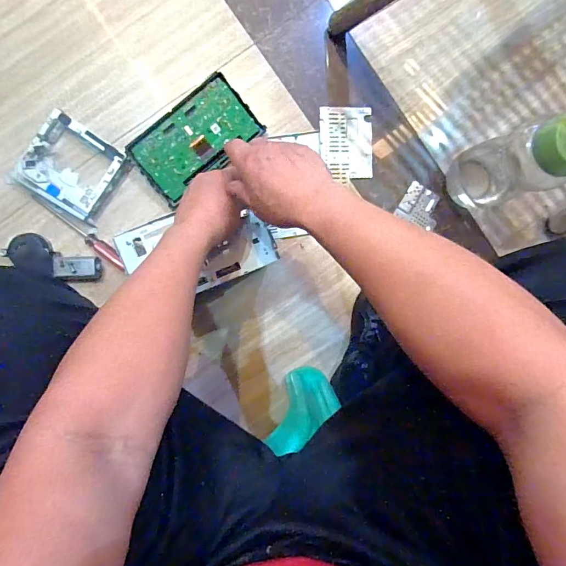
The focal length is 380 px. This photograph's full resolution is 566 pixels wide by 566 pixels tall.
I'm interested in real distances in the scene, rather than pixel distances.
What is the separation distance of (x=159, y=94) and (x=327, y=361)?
0.568m

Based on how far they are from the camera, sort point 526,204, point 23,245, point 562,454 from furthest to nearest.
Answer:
1. point 526,204
2. point 23,245
3. point 562,454

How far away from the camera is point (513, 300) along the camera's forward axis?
9.36 inches

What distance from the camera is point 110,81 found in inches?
26.18

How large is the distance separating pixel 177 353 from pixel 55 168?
520mm

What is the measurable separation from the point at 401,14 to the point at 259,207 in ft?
1.841

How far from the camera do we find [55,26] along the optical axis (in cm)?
66.5

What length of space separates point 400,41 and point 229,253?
51.5 cm

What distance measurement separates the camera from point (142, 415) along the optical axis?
277 mm

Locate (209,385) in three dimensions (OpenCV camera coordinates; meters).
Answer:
(-0.132, 0.185, 0.680)

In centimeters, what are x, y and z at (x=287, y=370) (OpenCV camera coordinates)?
(0.8, 16.0, 69.0)

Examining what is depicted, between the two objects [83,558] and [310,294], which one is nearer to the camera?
[83,558]

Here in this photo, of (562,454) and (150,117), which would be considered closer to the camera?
(562,454)

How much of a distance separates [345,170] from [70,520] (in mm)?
625

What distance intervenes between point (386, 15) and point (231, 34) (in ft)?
0.930

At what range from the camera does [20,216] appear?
0.651 metres

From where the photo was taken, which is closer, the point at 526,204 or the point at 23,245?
the point at 23,245

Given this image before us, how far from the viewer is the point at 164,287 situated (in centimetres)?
34.0

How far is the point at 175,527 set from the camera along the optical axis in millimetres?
330

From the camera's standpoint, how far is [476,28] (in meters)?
0.695

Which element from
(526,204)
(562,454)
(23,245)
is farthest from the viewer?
(526,204)

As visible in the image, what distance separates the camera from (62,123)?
2.107ft

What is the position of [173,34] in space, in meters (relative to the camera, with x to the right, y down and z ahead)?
(-0.195, -0.443, 0.671)
